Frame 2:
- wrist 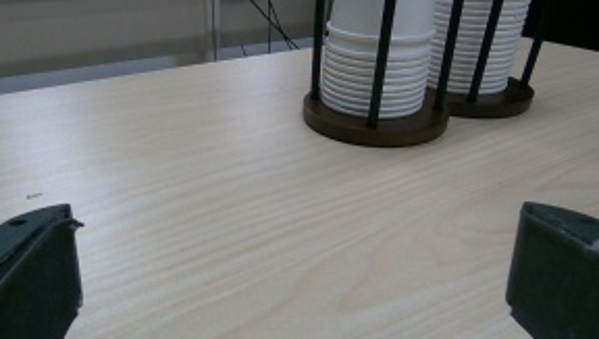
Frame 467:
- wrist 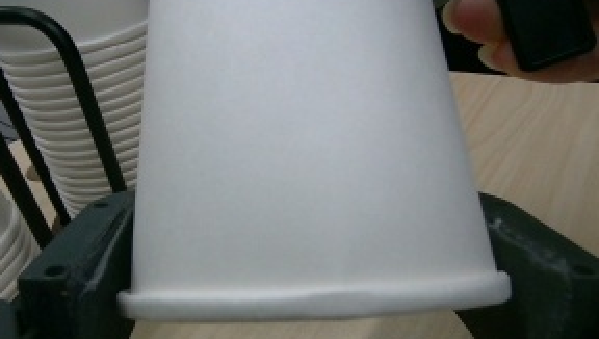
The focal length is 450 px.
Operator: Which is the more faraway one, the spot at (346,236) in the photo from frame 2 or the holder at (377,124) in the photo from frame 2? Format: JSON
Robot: {"value": "holder at (377,124) in the photo from frame 2"}
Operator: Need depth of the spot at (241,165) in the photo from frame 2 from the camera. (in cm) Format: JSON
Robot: {"value_cm": 27.5}
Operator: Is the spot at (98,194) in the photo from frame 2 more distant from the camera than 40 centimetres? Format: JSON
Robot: {"value": false}
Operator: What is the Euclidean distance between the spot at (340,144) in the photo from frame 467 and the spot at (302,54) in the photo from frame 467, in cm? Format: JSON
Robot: {"value_cm": 1.5}
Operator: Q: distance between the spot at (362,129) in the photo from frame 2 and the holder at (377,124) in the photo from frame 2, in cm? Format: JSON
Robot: {"value_cm": 1.4}
